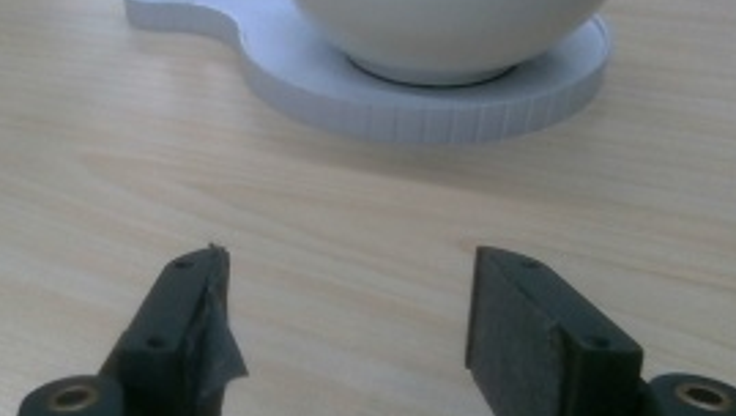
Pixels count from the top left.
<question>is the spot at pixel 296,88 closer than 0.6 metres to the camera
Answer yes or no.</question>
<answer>yes</answer>
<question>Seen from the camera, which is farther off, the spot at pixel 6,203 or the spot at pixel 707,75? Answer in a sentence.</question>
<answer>Between the spot at pixel 6,203 and the spot at pixel 707,75, the more distant from the lens is the spot at pixel 707,75.</answer>
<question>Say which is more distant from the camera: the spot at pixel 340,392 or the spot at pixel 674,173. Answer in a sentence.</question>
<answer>Between the spot at pixel 340,392 and the spot at pixel 674,173, the more distant from the lens is the spot at pixel 674,173.</answer>
